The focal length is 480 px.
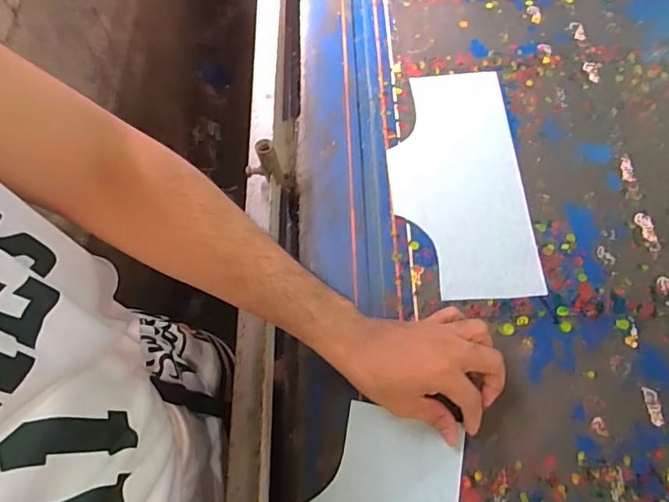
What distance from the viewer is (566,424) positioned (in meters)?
0.44

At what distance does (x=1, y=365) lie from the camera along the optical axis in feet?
0.74

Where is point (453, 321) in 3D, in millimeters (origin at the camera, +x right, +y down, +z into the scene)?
(108, 64, 437)

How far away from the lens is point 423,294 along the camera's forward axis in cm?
50.8

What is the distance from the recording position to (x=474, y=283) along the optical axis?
0.51 metres

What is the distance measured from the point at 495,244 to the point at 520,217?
4.7 centimetres

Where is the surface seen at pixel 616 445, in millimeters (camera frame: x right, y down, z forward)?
(253, 174, 432)

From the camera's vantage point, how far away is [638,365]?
46.3cm

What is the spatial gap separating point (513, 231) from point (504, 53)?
27.0 cm

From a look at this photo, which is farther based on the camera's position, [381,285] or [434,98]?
[434,98]

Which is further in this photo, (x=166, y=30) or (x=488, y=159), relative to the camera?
(x=166, y=30)

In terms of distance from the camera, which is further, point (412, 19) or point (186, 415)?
point (412, 19)

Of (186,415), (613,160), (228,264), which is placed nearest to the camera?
(228,264)

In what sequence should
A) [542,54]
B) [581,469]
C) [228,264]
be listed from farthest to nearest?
[542,54], [581,469], [228,264]

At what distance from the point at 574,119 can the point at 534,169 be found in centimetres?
9.7

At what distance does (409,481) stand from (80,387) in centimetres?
28.6

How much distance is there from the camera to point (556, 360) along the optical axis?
46.8 cm

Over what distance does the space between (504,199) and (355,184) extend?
6.78 inches

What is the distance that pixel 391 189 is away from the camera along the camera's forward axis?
1.858ft

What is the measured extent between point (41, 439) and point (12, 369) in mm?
60

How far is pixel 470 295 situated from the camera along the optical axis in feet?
1.64

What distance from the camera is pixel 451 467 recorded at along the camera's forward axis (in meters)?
0.43

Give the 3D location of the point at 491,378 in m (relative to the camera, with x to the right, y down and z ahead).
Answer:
(0.139, 0.113, 0.427)
